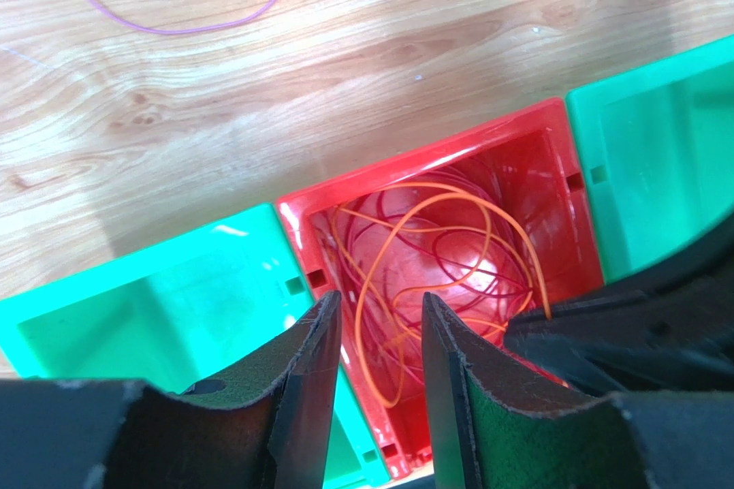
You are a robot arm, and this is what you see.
The distance from the gripper fingertips to the red bin at pixel <422, 164> is what, in cm?
The gap is 5.9cm.
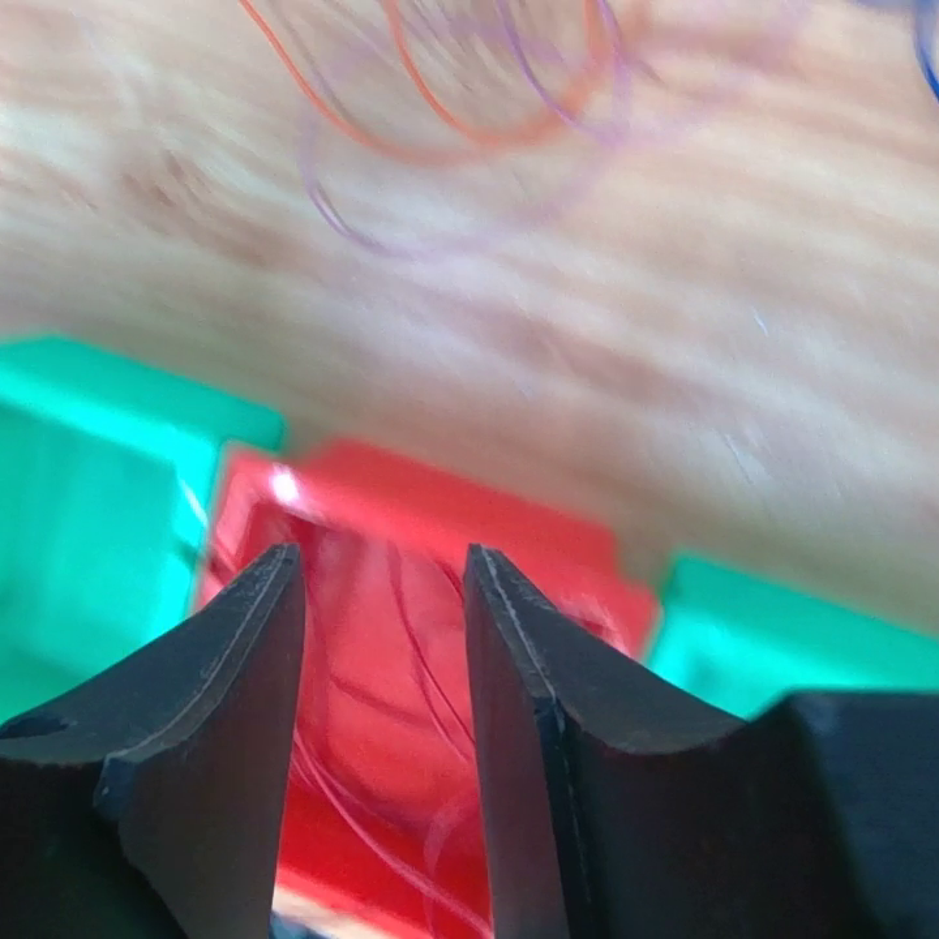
The distance from the gripper fingertips to the red bin at pixel <421, 521> is what, in cm?
The gap is 7.2cm.
